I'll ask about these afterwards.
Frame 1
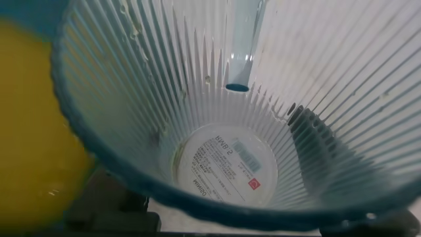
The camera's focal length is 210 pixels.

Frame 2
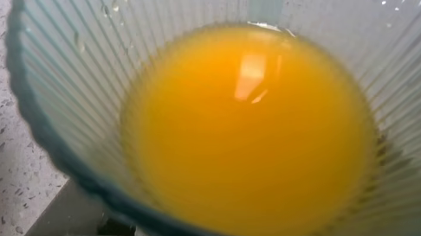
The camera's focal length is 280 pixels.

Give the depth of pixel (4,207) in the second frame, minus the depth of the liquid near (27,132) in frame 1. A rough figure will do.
-4 centimetres
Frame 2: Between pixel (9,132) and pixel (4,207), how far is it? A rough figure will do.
4 centimetres
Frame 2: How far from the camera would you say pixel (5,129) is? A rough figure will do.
16 centimetres
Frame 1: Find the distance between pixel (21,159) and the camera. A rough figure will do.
17 centimetres
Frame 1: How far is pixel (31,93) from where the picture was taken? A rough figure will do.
18 centimetres
